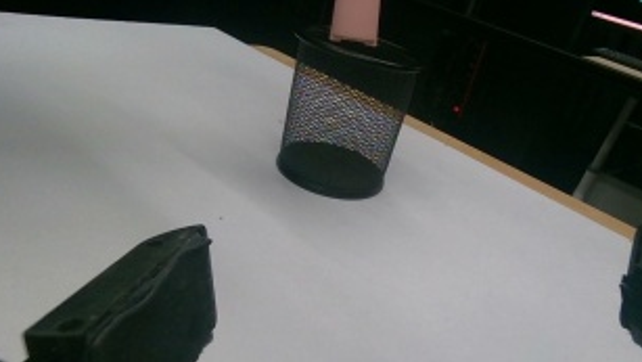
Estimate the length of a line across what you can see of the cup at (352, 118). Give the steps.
True span ~ 7.8 cm
Edge pixels: (289, 104), (401, 129)
Span in the image = sqrt((401 - 289)**2 + (129 - 104)**2) = 115 px
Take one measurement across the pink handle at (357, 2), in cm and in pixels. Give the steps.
True span ~ 2.7 cm
Edge pixels: (335, 0), (379, 4)
Span in the image = sqrt((379 - 335)**2 + (4 - 0)**2) = 44 px
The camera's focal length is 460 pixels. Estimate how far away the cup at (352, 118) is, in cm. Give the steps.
Depth = focal length * true span / span in the image = 460 * 7.8 / 115 = 31.2 cm
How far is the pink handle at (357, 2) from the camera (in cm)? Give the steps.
Depth = focal length * true span / span in the image = 460 * 2.7 / 44 = 28.2 cm
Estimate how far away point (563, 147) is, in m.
1.679
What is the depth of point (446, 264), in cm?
28.3
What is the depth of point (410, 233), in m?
0.305
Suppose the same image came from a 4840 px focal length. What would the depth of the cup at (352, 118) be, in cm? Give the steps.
Depth = focal length * true span / span in the image = 4840 * 7.8 / 115 = 328.3 cm
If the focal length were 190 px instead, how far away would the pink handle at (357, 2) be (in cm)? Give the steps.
Depth = focal length * true span / span in the image = 190 * 2.7 / 44 = 11.7 cm
